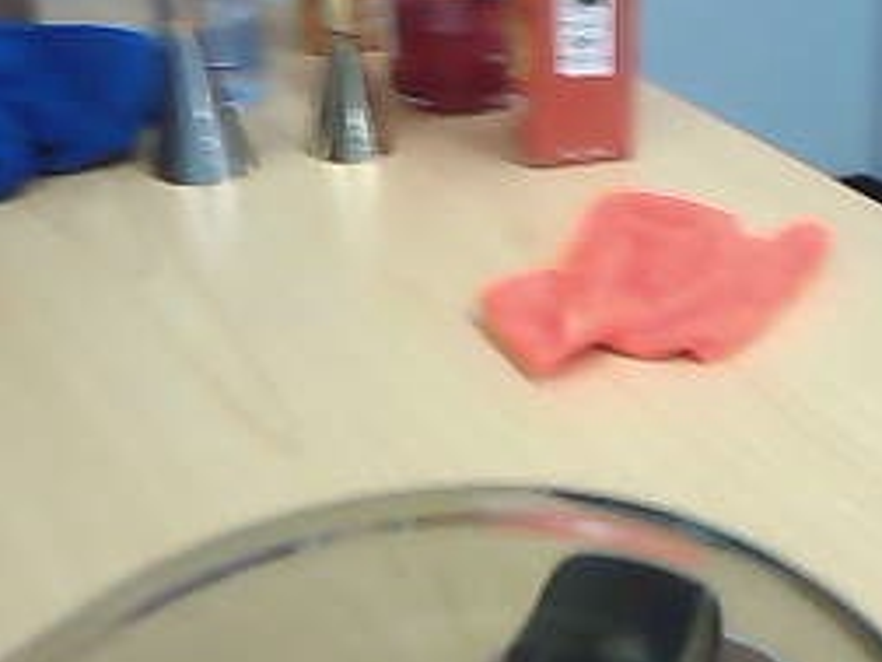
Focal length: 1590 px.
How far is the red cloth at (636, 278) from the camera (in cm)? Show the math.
Physical size ≈ 17.0 cm
Endpoints: (486, 293), (820, 261)
Apparent size = √((820 − 486)² + (293 − 261)²) = 336 px
Depth = focal length × physical size / apparent size = 1590 × 17.0 / 336 = 80.4 cm
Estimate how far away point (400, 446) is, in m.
0.67
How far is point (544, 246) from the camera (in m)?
0.84
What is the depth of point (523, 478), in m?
0.65
